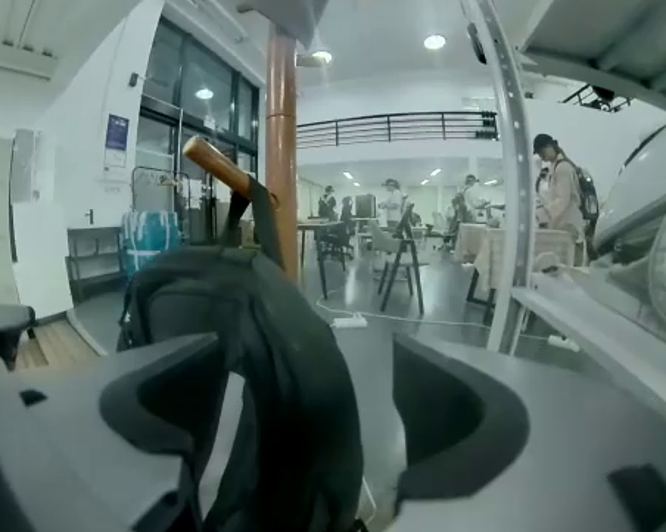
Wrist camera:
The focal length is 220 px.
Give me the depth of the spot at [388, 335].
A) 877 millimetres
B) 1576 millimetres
B

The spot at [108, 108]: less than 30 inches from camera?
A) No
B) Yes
A

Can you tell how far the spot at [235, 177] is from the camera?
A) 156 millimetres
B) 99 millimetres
A

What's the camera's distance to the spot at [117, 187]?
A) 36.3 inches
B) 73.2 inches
B

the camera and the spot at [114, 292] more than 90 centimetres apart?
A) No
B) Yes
B

